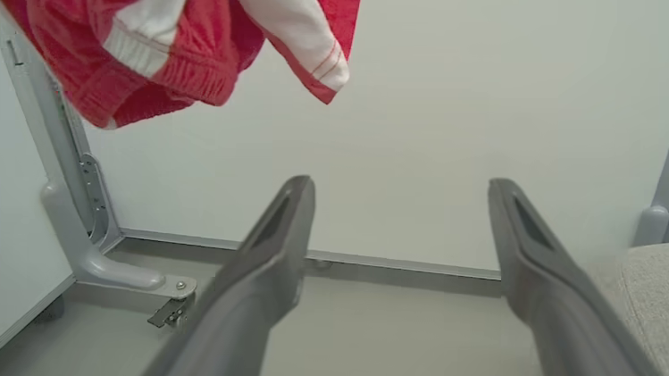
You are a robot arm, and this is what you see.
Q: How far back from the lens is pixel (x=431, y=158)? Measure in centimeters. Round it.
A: 68
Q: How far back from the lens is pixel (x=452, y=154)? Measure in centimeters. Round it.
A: 67
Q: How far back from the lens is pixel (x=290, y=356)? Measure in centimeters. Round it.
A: 73
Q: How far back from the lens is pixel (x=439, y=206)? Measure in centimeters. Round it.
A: 71
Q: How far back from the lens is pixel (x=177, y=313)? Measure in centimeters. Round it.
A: 76
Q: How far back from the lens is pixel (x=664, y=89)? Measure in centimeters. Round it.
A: 54
